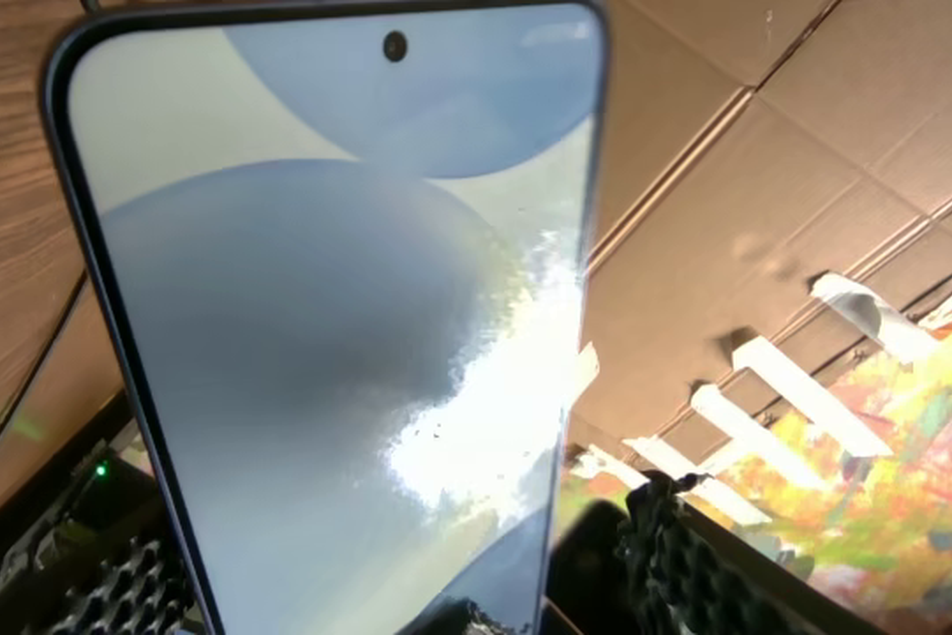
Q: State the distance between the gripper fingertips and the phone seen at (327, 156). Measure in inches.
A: ~2.4 inches
